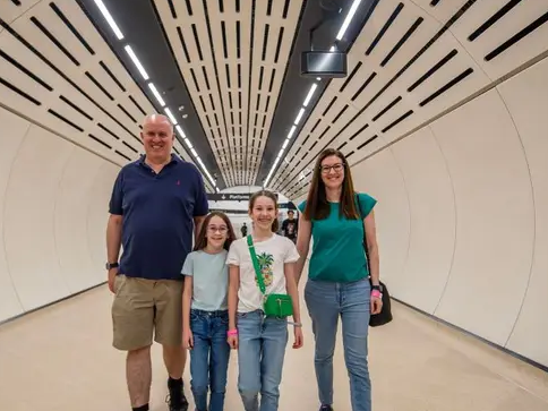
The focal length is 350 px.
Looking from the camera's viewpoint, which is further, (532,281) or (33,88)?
(33,88)

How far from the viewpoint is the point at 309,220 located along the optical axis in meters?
2.68

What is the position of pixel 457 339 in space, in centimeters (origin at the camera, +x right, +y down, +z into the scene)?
(256, 186, 521)

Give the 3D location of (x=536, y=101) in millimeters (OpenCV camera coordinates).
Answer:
(2611, -1064, 3649)

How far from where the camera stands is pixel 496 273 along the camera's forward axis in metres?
4.66

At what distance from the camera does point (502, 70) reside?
386 cm

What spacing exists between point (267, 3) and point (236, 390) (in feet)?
16.4

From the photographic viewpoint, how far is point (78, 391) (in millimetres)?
3279

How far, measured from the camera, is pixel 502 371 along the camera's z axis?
13.3 ft

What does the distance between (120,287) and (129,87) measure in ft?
17.4

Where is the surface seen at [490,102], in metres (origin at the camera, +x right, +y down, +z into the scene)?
(2.51, -1.22, 4.21)

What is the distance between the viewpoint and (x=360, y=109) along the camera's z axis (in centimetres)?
730

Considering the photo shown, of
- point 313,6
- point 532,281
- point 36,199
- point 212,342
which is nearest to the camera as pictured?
point 212,342

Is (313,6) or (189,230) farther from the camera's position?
(313,6)

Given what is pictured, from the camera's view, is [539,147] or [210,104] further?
[210,104]

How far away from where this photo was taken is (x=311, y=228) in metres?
2.68

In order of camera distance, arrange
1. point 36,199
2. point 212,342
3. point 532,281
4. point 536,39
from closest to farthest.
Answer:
point 212,342
point 536,39
point 532,281
point 36,199

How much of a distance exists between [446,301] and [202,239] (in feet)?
15.3

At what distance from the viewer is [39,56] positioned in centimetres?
451

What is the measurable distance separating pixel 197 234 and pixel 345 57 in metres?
4.06

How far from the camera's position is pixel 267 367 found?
2.29 meters

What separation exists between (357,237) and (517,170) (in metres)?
2.78

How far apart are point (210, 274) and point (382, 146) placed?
609cm
